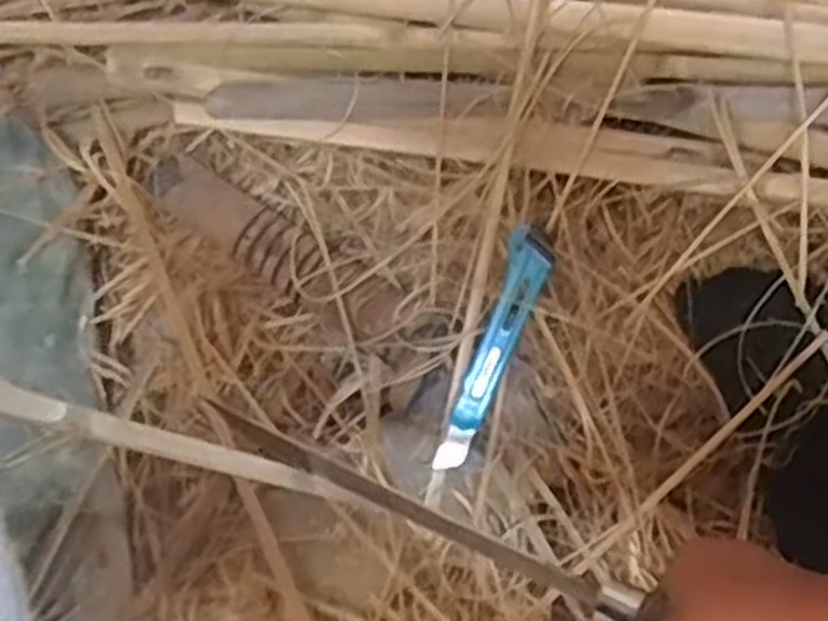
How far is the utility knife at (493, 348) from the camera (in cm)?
66.6
